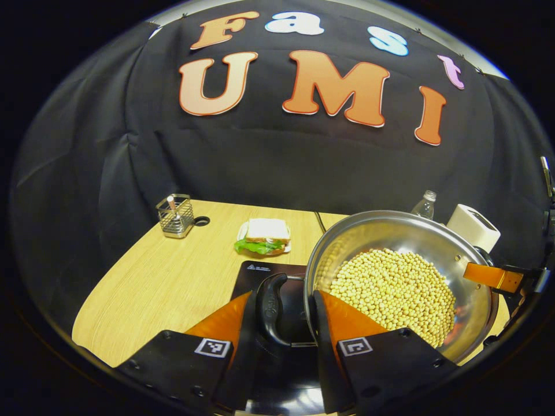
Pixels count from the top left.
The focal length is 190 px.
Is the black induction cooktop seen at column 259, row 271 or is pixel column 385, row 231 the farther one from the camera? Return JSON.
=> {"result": "black induction cooktop seen at column 259, row 271"}
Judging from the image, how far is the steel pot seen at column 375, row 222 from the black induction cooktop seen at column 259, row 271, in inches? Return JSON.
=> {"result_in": 8.6}
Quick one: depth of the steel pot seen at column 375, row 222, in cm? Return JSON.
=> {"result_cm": 22.2}
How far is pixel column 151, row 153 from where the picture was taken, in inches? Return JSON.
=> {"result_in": 23.2}
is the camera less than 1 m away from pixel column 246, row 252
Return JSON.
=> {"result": true}
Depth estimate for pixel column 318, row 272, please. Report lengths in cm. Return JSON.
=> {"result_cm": 16.2}
